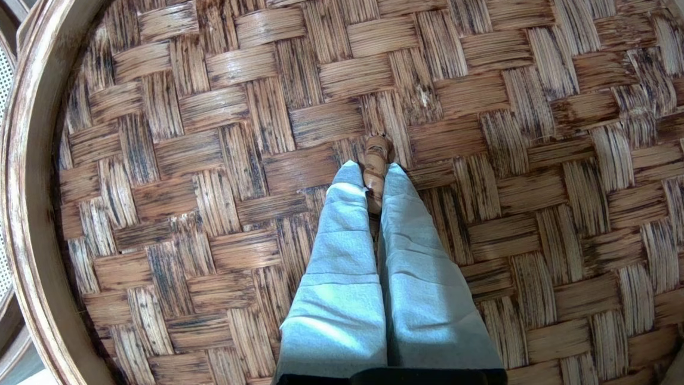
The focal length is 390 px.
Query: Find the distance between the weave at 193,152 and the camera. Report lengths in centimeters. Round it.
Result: 14 cm
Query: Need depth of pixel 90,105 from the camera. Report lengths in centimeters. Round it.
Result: 15 cm
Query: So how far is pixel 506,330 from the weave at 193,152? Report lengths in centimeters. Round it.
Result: 13 cm
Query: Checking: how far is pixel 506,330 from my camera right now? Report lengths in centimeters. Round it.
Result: 14 cm
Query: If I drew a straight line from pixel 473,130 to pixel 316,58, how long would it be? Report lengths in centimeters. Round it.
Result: 6 cm
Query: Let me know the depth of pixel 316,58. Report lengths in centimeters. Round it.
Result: 14 cm
